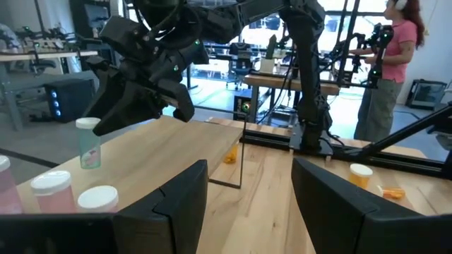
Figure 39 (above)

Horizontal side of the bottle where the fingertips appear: right
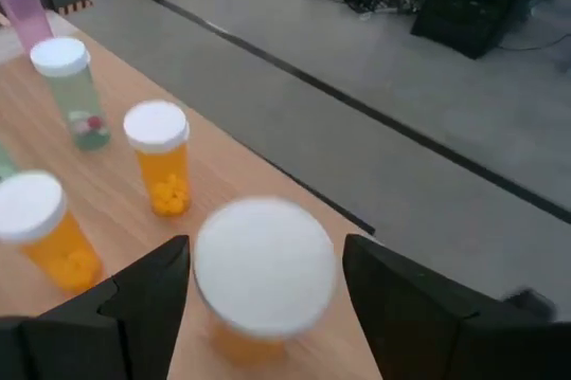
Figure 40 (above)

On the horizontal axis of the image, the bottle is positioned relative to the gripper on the left.
